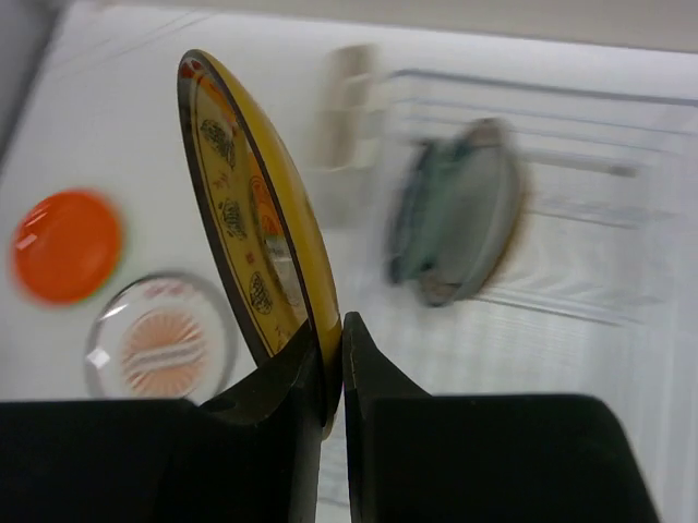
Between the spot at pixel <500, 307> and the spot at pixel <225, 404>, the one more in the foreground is the spot at pixel <225, 404>.
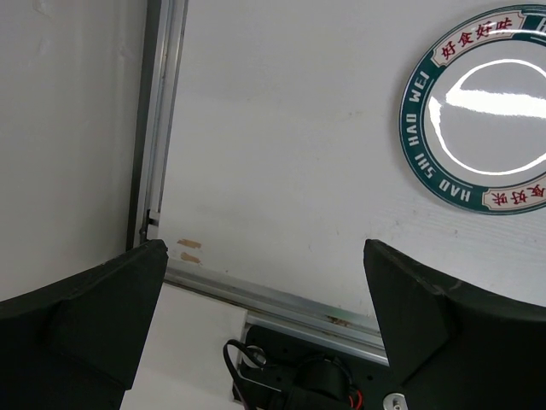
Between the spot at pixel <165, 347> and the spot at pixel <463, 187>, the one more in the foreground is the spot at pixel <463, 187>.
